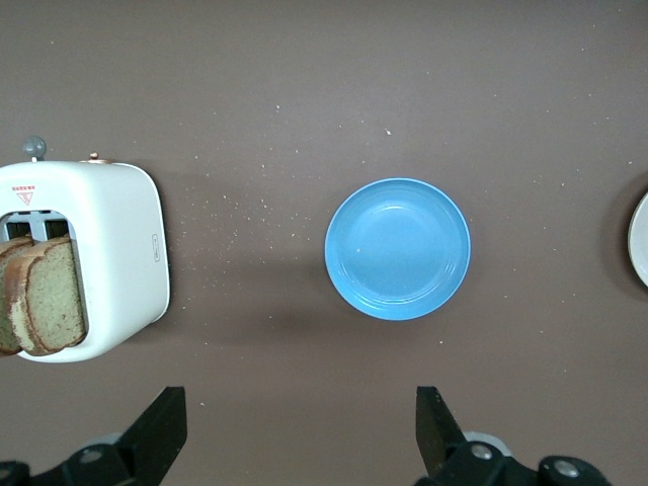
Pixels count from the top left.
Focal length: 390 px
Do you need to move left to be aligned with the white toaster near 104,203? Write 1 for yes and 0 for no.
1
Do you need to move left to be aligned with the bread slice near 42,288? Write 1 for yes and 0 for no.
1
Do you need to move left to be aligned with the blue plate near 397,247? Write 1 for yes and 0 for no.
0
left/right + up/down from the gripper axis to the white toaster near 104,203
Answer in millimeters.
Move the gripper 234 millimeters to the left and 87 millimeters up.
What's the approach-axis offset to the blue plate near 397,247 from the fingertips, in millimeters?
The blue plate near 397,247 is 394 millimeters ahead.
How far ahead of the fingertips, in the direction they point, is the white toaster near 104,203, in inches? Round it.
I'd say 11 inches.
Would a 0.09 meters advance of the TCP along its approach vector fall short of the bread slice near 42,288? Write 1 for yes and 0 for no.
1
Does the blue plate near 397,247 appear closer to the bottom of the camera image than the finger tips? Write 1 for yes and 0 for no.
0.
